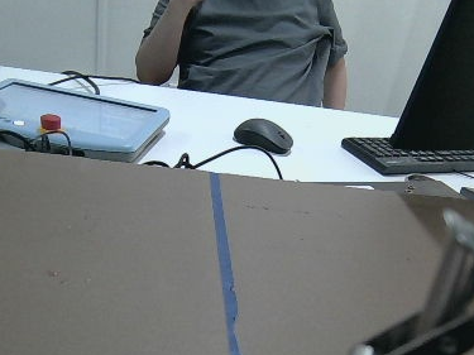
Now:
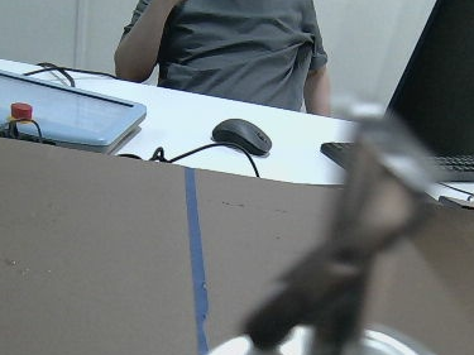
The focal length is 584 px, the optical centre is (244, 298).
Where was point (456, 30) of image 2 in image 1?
[472, 27]
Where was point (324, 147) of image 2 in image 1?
[344, 142]
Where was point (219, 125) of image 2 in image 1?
[240, 125]
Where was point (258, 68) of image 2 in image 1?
[278, 66]
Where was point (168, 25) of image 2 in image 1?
[187, 27]
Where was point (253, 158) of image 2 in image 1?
[275, 157]
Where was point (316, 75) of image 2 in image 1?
[335, 67]
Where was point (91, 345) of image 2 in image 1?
[130, 349]
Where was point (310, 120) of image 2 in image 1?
[330, 116]
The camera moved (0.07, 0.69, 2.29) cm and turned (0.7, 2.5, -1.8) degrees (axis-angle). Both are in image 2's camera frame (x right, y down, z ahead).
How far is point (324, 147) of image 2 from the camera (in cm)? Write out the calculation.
In image 1: (344, 142)
Lens distortion: small
With the camera's turn undone = (344, 142) rotated by (-0.7, -2.5, 1.8) degrees = (322, 153)
Parallax in y = 153 - 147 = 6 px, too small to triangulate
Depth ≈ 107.6 cm
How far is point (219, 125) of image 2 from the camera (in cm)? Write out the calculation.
In image 1: (240, 125)
Lens distortion: small
With the camera's turn undone = (240, 125) rotated by (-0.7, -2.5, 1.8) degrees = (220, 132)
Parallax in y = 132 - 125 = 7 px, too small to triangulate
Depth ≈ 101.0 cm
